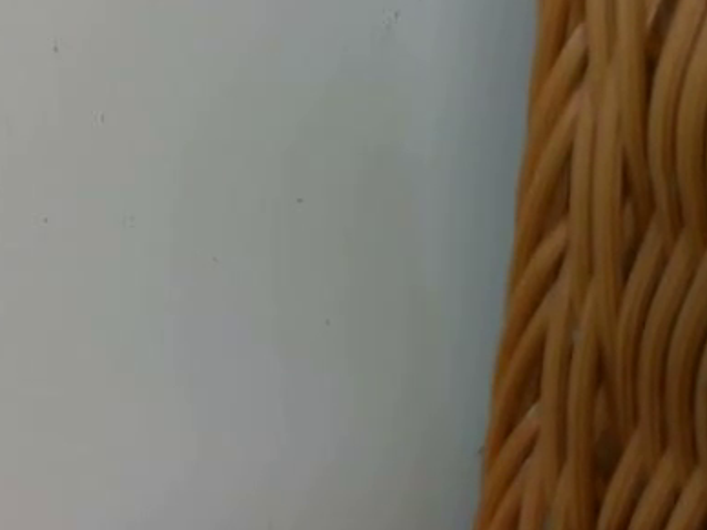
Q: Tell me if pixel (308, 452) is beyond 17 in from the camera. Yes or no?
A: No
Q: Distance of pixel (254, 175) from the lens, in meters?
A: About 0.23 m
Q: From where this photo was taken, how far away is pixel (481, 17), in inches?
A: About 10 in
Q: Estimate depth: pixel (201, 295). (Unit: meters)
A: About 0.23 m
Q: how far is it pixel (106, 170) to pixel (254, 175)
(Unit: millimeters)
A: About 31 mm
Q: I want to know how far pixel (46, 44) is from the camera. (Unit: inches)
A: About 8 in
